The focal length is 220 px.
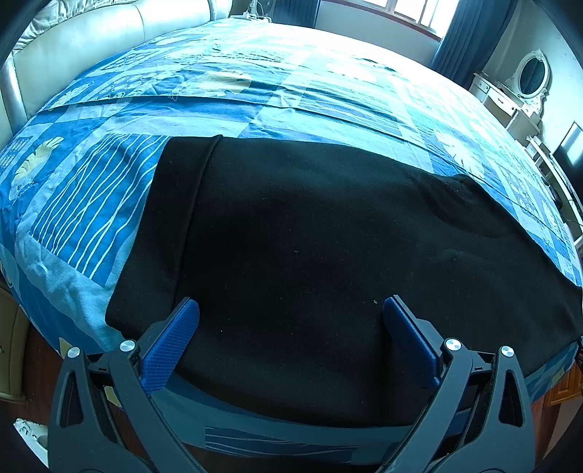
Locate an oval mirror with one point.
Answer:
(532, 76)

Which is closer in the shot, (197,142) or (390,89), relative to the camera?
(197,142)

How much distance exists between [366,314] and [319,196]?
74 mm

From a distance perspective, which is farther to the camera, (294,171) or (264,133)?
(264,133)

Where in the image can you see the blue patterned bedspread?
(91, 189)

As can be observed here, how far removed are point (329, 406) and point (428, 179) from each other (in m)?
0.195

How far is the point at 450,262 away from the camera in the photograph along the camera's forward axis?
135mm

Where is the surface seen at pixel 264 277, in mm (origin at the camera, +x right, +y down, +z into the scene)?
(-14, 21, 112)

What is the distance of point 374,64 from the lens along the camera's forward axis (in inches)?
20.62

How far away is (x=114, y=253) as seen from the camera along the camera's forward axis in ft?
0.404

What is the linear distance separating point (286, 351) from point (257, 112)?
0.811ft

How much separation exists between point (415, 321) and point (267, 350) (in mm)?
69

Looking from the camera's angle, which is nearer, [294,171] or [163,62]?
[294,171]

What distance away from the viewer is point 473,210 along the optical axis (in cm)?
17.8

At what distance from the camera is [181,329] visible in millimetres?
85

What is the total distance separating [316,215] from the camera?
0.129m

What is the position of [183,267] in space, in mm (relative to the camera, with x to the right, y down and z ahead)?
(-60, 18, 113)

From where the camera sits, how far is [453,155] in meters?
0.271

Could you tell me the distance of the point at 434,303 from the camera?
11.7 centimetres

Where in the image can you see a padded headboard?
(91,39)
